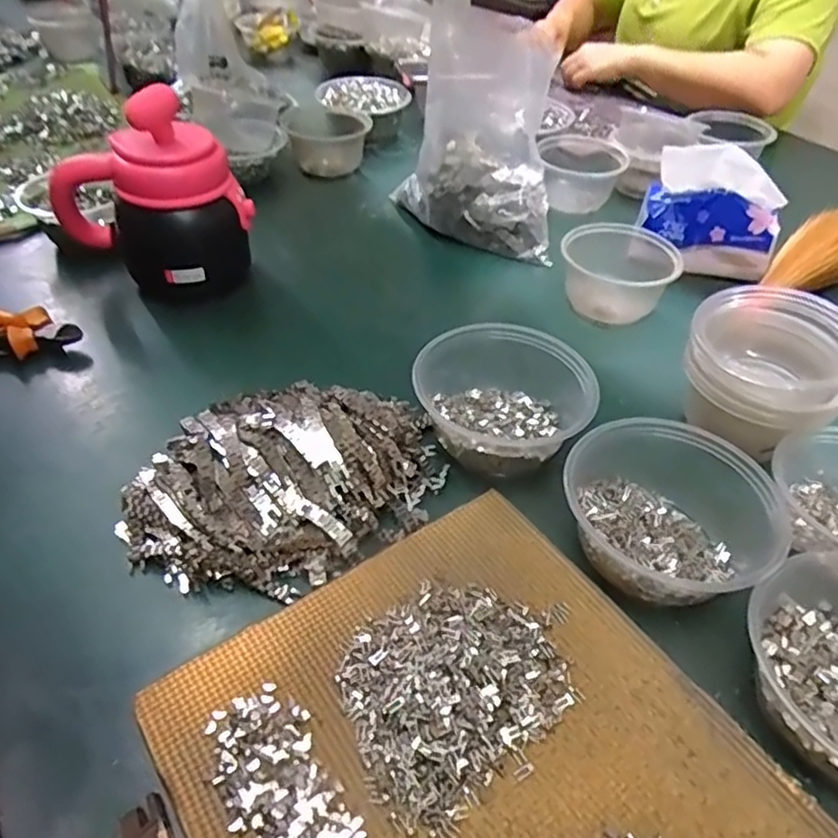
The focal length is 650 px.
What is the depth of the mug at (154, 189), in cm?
61.0
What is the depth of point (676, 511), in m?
0.403
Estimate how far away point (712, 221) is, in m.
0.654
